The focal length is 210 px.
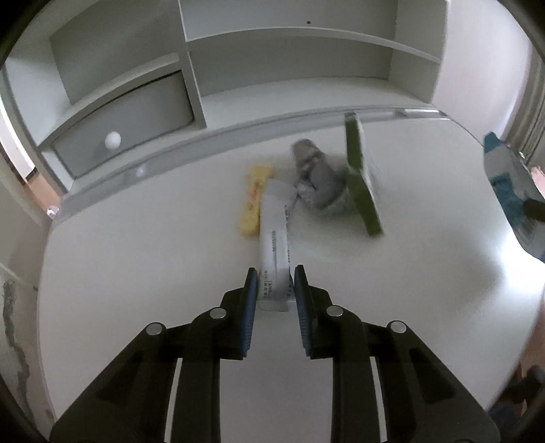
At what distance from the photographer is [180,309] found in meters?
0.124

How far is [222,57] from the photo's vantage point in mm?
278

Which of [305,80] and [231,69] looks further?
[305,80]

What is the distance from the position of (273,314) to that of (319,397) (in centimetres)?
6.3

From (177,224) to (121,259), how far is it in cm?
6.3

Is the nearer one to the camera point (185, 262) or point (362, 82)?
point (185, 262)

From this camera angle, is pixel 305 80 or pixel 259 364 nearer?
pixel 259 364

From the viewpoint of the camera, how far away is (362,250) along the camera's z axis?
0.144 metres

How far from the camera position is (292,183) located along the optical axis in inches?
7.24

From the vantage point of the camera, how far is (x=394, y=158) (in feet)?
0.666

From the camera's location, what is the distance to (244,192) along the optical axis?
18.0 centimetres

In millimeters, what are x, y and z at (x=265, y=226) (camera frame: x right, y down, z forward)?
(-5, 3, 145)

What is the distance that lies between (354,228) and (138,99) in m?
0.279

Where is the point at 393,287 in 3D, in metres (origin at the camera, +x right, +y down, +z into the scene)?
(0.085, 0.046, 0.125)

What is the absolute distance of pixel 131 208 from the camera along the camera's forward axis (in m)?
0.179

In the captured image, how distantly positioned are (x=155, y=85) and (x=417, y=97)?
51.6cm

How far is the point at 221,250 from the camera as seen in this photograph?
0.150m

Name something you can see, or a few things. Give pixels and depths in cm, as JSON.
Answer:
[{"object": "long white sachet", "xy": [274, 222], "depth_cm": 14.8}, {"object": "green-edged box", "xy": [360, 184], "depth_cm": 13.3}, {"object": "crumpled grey wrapper", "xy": [318, 180], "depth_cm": 15.1}, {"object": "drawer", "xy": [129, 123], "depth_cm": 20.5}, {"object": "yellow sachet", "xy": [253, 201], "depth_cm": 16.5}, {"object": "white desk", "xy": [136, 272], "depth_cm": 14.0}]
